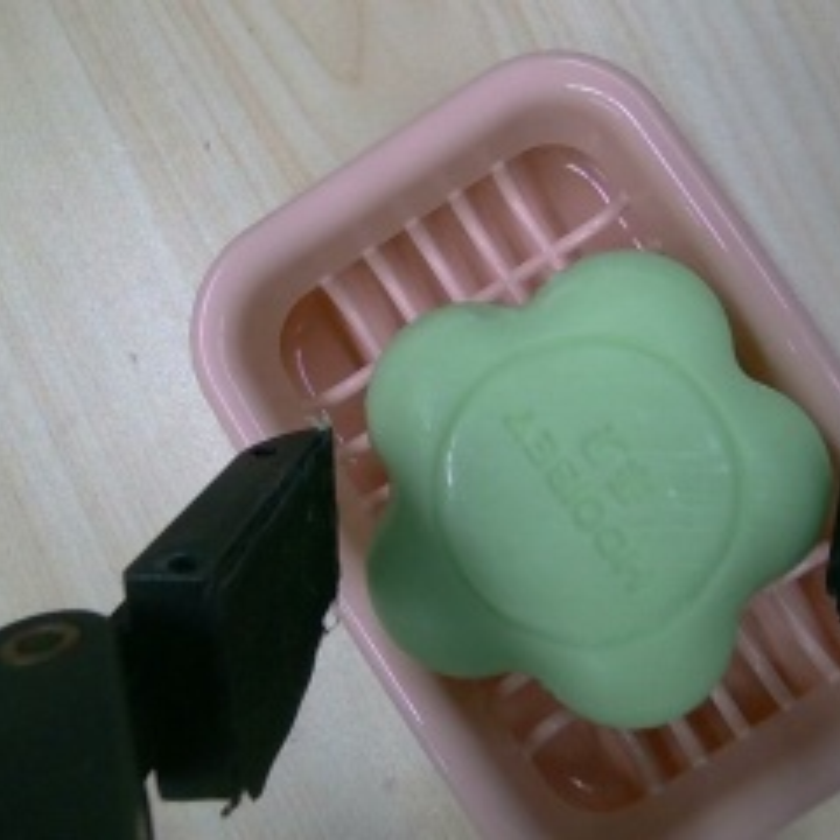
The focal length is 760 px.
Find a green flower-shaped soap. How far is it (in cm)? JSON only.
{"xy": [610, 474], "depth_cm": 9.7}
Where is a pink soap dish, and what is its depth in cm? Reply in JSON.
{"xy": [544, 173], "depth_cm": 12.4}
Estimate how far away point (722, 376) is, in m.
0.098
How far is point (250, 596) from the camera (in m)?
0.070
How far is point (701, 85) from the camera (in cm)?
15.0
